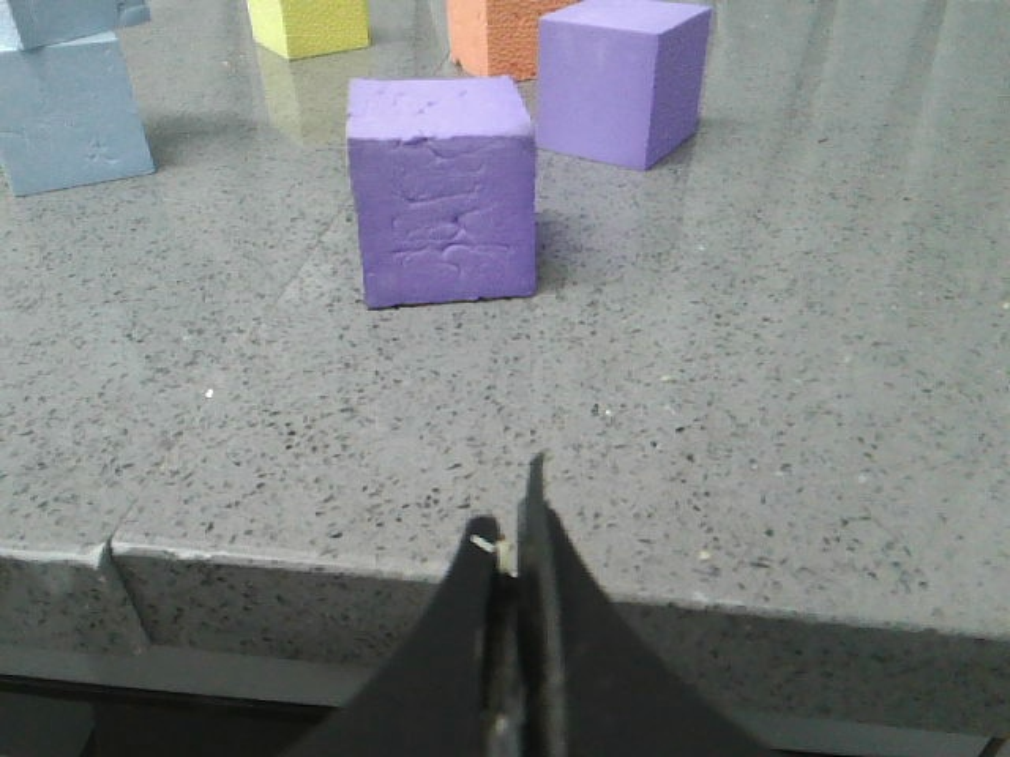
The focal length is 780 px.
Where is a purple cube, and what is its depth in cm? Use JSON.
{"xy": [439, 149], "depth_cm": 23.7}
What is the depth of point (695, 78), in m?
0.374
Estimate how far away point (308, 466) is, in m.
0.203
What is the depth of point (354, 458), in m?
0.205
